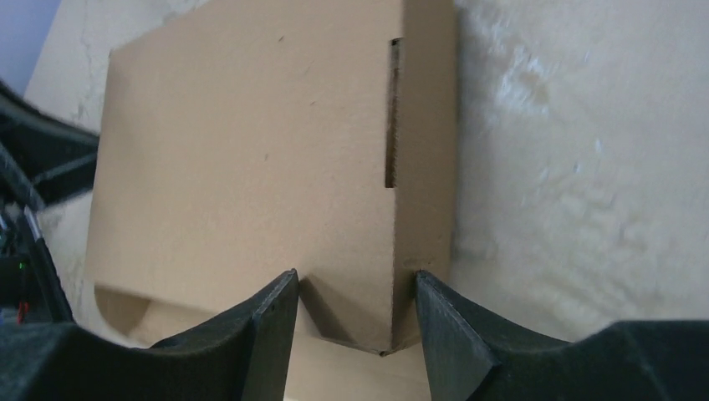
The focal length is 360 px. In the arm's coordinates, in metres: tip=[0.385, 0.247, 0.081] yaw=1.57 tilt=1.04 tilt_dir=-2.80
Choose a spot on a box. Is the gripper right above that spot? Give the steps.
Box: at (277, 169)
Where the gripper would land: (356, 269)
Offset right in the image ≈ -0.040 m
Offset up in the image ≈ 0.046 m
Image right, in the arm's axes = (cos(yaw), sin(yaw)) = (cos(1.57), sin(1.57)) = (0.001, 1.000)
Image up, in the arm's axes = (-sin(yaw), cos(yaw)) = (-1.000, 0.001)
Move = offset right × image right + offset up × image up = -0.040 × (0.001, 1.000) + 0.046 × (-1.000, 0.001) = (-0.046, -0.040) m
Goal = tip + move = (0.385, 0.247) + (-0.046, -0.040) = (0.339, 0.207) m
Distance to move = √((-0.046)² + (-0.040)²) = 0.061 m
Lined up (within 0.02 m)? 0.061 ≥ 0.02, so no
